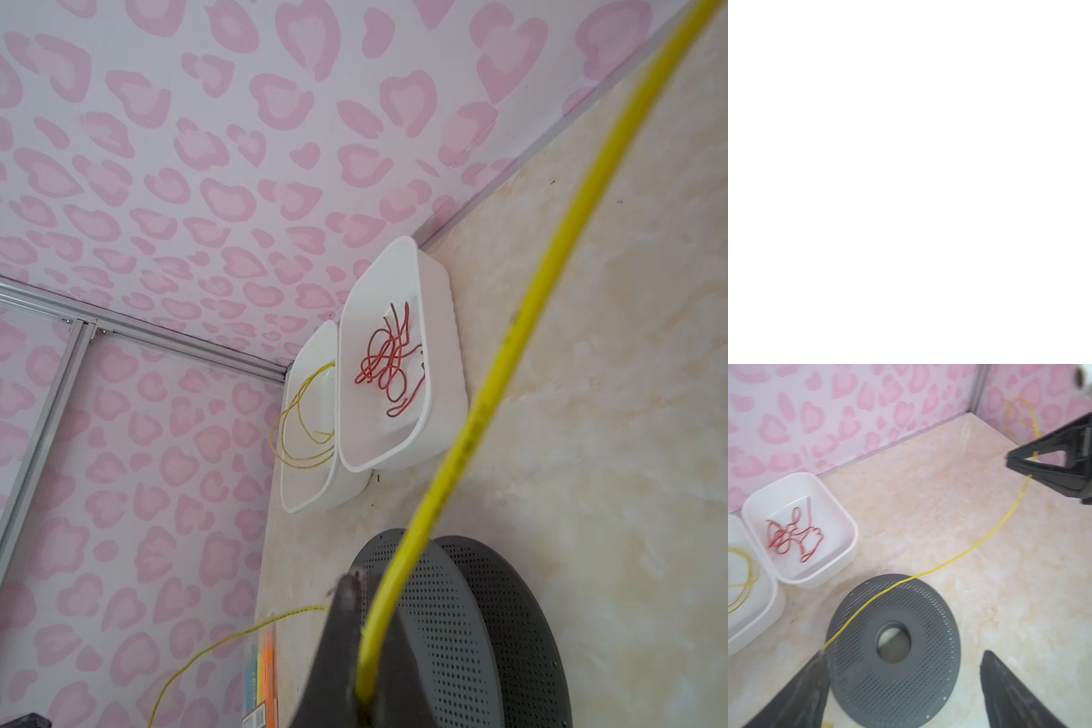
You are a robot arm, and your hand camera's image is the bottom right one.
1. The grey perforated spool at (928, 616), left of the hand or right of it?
right
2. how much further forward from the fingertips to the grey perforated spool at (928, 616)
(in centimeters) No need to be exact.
about 18 cm
